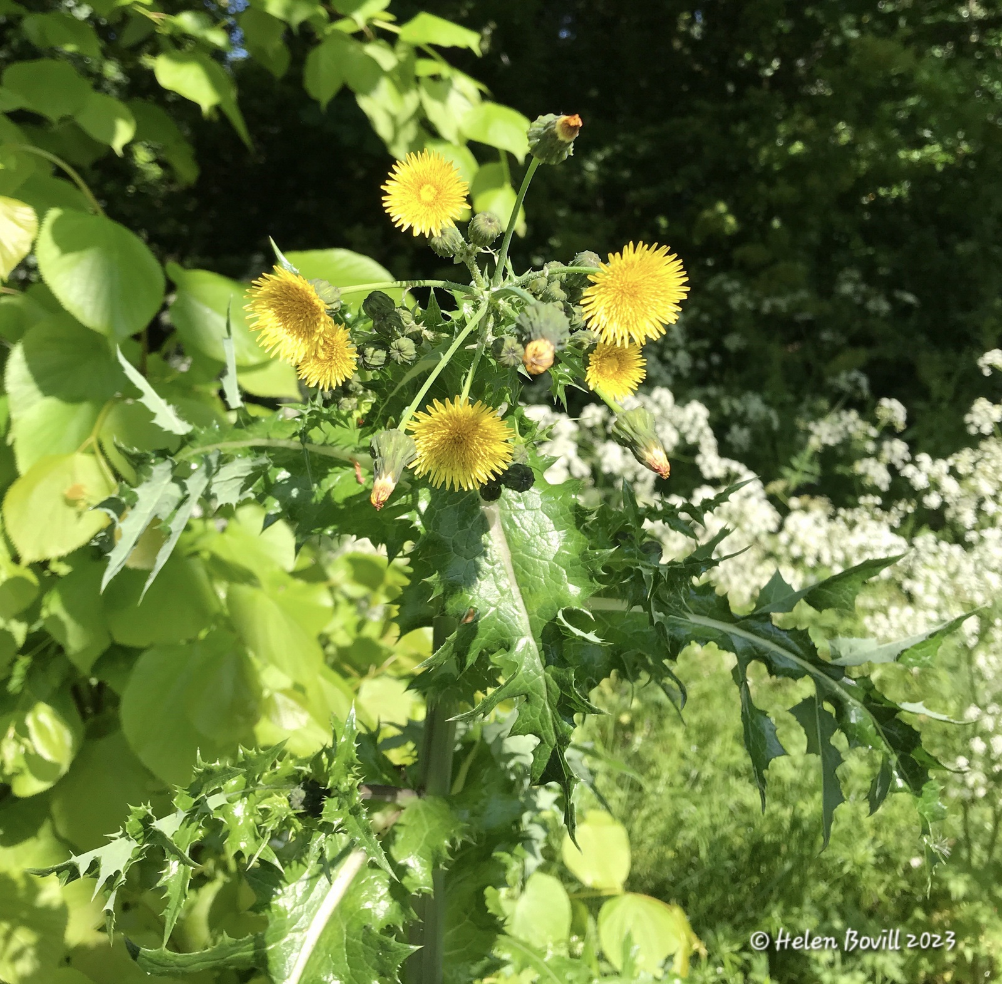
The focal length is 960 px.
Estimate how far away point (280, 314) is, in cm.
23.3
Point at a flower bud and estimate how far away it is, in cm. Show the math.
Location: (390, 462)
Edge pixels: (377, 508), (399, 431)
Apparent size = √((399 - 377)² + (508 - 431)²) = 80 px
Physical size ≈ 1.8 cm
Depth = focal length × physical size / apparent size = 960 × 1.8 / 80 = 21.6 cm
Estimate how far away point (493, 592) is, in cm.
22.8
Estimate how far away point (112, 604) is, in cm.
31.5
